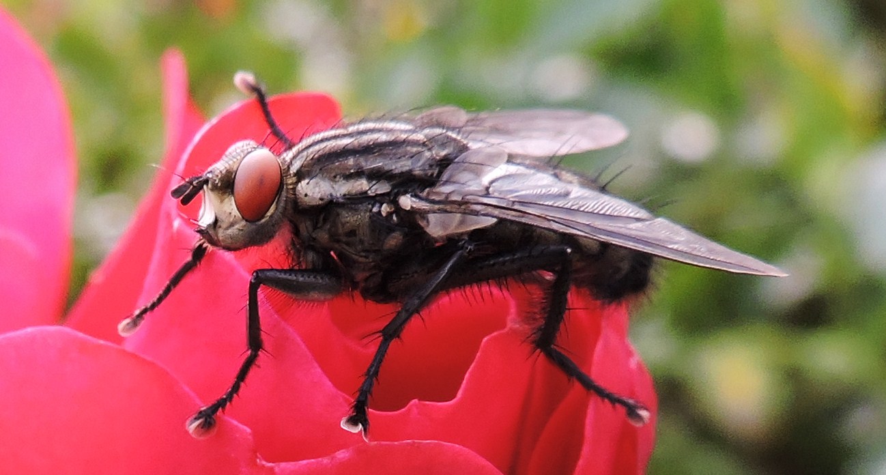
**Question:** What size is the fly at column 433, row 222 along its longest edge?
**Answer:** 0.6 inches

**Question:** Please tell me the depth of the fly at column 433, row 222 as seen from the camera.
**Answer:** 1.4 inches

